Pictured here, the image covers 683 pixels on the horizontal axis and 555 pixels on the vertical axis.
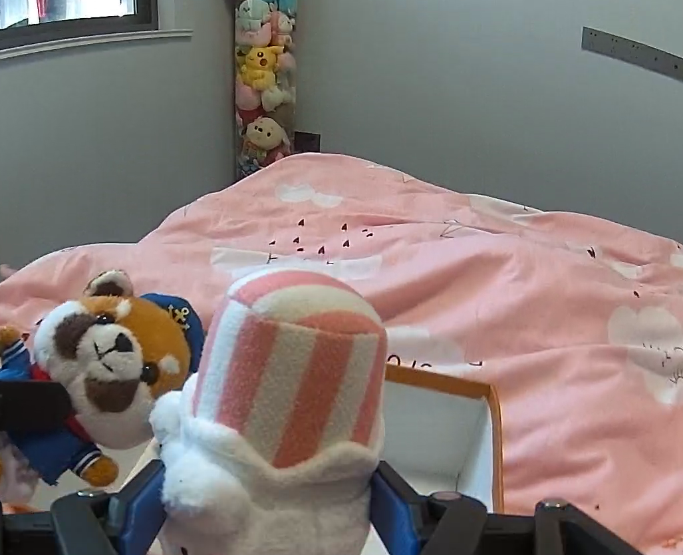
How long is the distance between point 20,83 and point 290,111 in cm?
118.3

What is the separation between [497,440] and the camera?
33.6 cm

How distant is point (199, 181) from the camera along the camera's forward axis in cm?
208.0

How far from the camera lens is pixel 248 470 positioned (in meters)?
0.11

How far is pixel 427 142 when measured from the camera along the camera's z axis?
2.04 meters

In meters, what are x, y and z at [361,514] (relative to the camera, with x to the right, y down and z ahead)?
(0.006, 0.060, 0.119)

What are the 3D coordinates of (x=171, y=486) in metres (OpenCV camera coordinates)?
(-0.041, 0.050, 0.109)

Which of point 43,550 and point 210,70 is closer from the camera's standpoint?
point 43,550

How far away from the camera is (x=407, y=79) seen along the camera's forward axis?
1.96 meters

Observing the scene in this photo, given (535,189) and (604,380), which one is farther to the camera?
(535,189)

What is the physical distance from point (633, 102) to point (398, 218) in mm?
1393

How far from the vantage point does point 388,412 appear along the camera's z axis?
40.7 centimetres

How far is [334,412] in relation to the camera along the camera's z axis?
0.12m

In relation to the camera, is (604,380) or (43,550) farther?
(604,380)

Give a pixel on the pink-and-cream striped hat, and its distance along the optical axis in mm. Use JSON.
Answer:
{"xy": [278, 435], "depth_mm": 113}

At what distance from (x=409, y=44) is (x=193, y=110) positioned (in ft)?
3.05

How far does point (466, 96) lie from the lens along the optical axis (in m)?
1.89

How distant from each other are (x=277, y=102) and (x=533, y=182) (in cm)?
111.2
